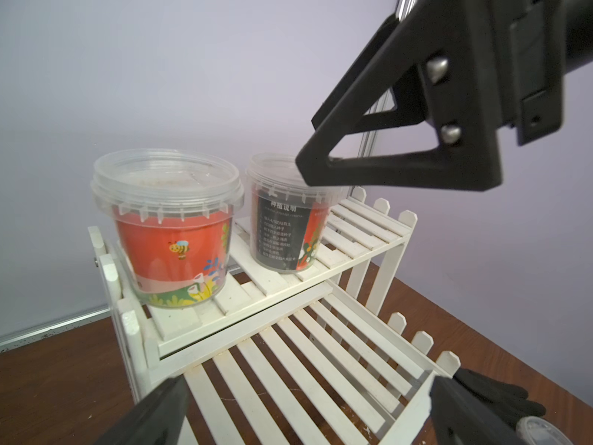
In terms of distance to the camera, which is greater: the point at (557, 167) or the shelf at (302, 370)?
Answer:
The point at (557, 167).
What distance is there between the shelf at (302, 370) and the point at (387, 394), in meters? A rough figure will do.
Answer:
0.10 meters.
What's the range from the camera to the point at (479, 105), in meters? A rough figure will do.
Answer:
0.08 meters.
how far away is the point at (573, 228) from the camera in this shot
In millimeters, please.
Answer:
473 millimeters.
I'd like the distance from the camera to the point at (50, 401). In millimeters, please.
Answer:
322 millimeters.
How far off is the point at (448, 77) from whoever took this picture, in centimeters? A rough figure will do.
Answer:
8 centimeters.
